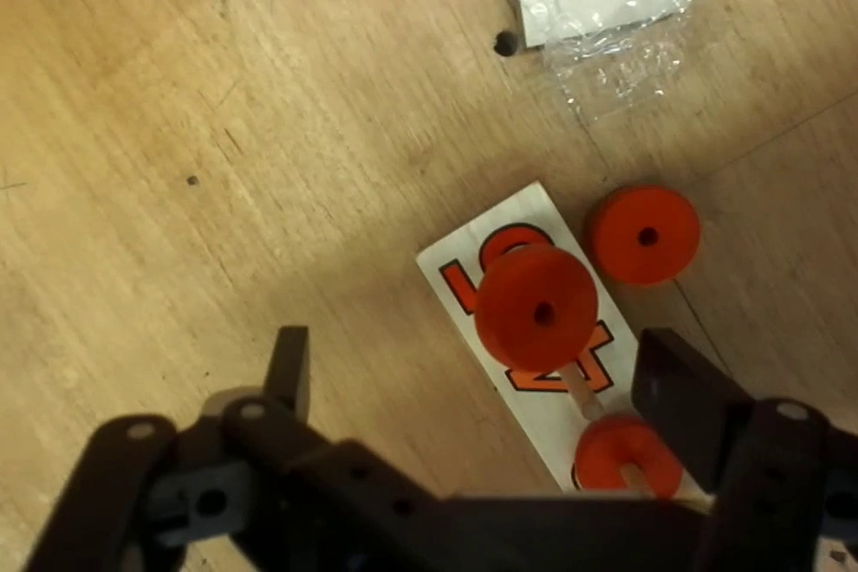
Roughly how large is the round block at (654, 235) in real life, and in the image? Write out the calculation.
Physical span ≈ 3.8 cm
Edge pixels: (588, 235), (699, 235)
Span in the image = 699 - 588 = 111 px
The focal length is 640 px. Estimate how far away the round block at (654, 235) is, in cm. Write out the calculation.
Distance = focal length × physical span / span in the image = 640 × 3.8 / 111 = 21.9 cm
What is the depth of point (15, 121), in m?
0.266
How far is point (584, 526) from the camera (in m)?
0.089
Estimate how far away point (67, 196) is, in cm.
26.9
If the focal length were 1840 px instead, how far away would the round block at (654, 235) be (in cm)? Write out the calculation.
Distance = focal length × physical span / span in the image = 1840 × 3.8 / 111 = 63.0 cm
